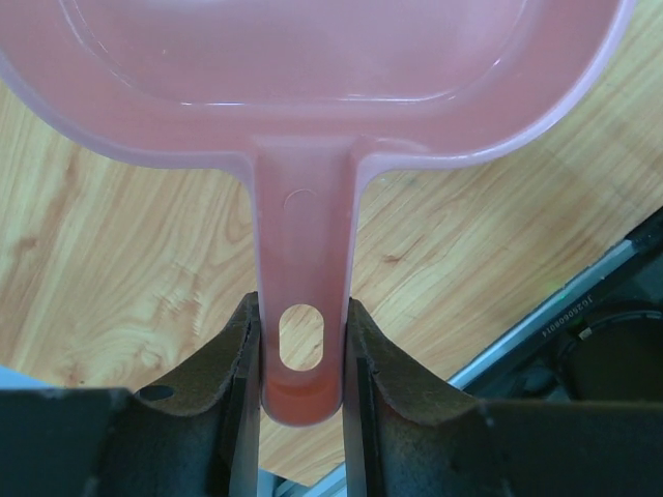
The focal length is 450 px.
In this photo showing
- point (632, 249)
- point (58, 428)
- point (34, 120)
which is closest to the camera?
point (58, 428)

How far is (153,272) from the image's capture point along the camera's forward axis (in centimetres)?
24.5

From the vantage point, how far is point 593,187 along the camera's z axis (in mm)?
216

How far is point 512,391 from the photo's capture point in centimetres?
28.7

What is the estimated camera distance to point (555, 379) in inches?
11.07

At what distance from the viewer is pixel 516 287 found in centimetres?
24.9

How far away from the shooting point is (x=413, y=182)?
0.705 feet

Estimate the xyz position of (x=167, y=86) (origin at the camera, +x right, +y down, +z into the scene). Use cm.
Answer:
(-4.5, -4.4, 12.1)

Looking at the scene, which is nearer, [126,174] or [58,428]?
[58,428]

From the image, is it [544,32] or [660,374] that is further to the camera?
[660,374]

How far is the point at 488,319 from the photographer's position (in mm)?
262

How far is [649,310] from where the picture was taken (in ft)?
0.77

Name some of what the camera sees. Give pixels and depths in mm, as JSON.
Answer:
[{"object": "handle", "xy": [303, 259], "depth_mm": 113}]

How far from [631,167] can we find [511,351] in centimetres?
12.1

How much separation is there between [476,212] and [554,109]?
0.12m

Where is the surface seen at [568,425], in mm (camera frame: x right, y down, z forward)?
(18, 13, 34)

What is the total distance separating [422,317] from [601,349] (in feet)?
0.30
